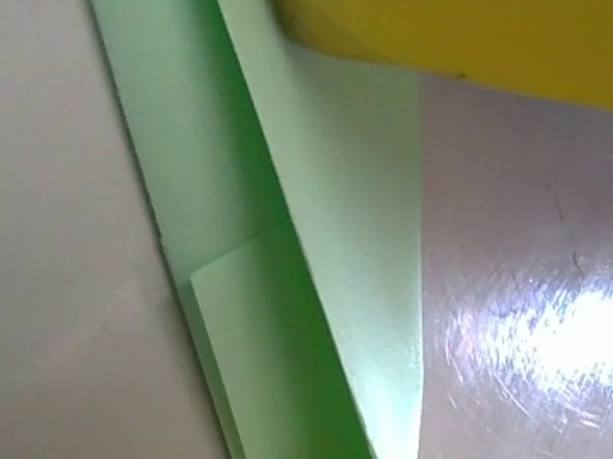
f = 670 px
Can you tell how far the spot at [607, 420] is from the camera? About 17.7 cm.
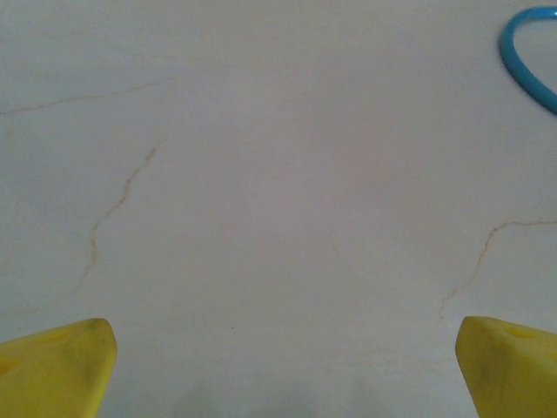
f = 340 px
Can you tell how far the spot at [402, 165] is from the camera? About 21.2 cm.
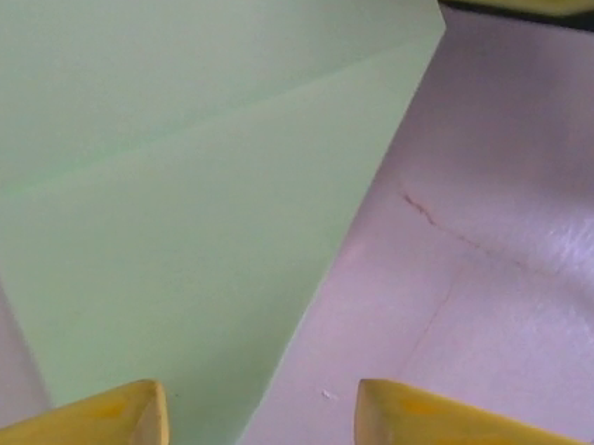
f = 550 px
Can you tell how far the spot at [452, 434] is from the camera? About 7.3 cm.
